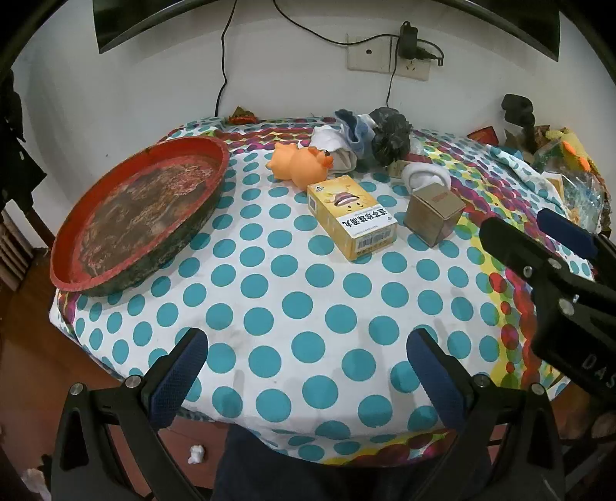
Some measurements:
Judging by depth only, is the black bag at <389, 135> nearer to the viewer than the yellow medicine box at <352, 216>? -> no
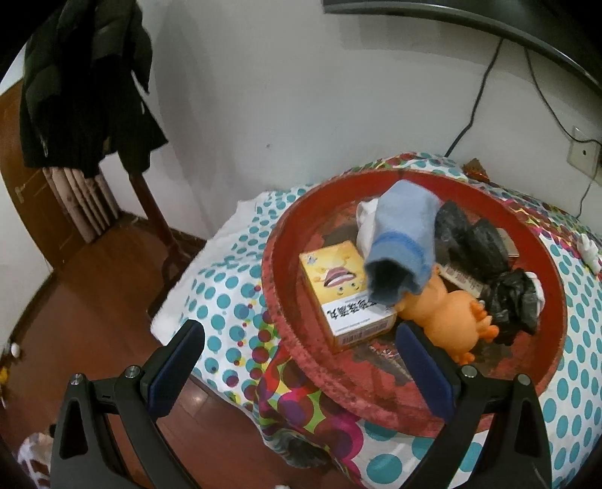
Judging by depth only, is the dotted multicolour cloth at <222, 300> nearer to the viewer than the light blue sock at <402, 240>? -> no
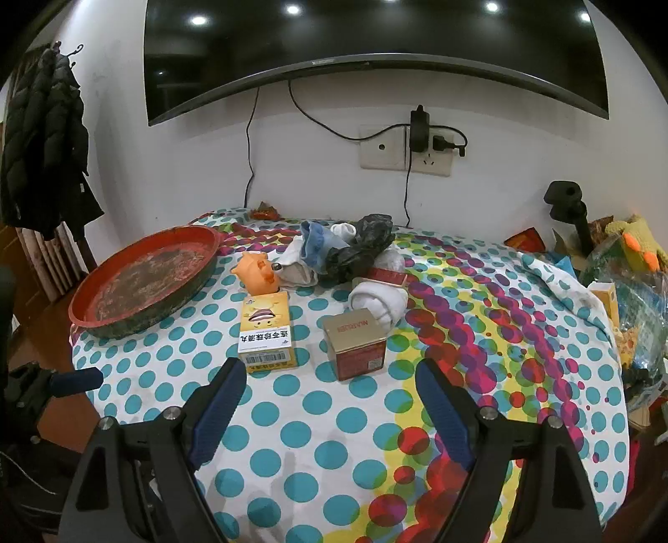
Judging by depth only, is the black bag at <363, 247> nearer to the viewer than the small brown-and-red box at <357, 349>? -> no
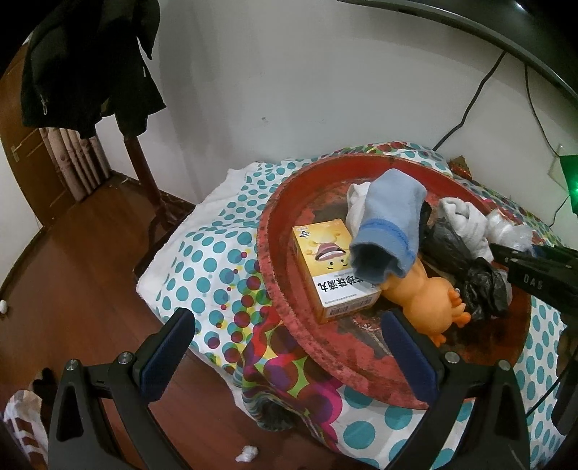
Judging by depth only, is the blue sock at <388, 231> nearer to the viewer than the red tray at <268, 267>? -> yes
